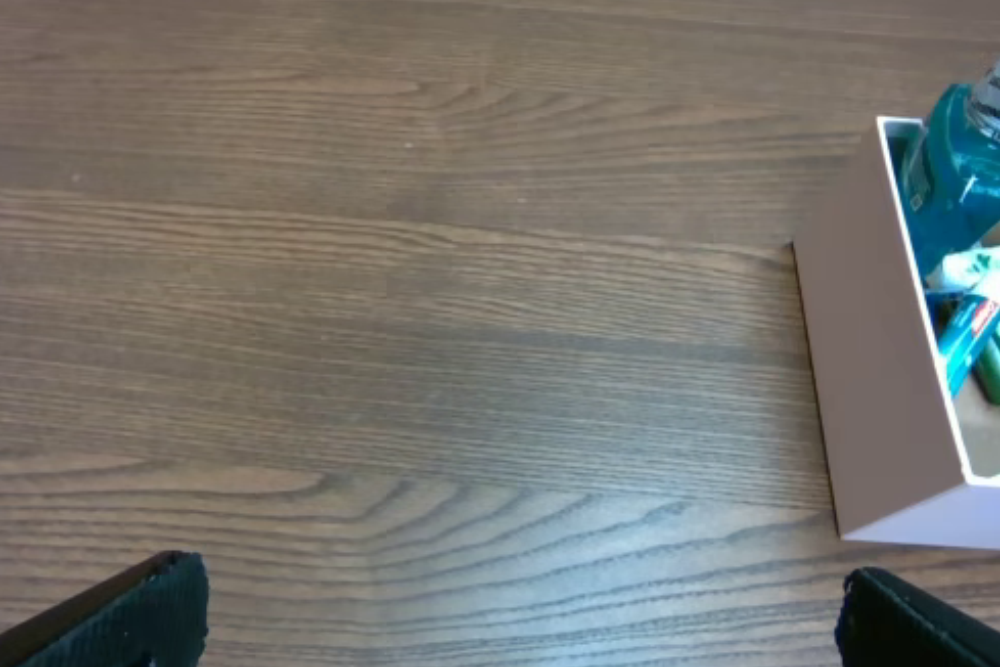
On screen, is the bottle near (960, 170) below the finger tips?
no
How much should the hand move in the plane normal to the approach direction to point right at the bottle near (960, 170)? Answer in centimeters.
18.1 centimeters to the right, 2.2 centimeters up
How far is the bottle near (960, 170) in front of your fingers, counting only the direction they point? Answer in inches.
8.1 inches
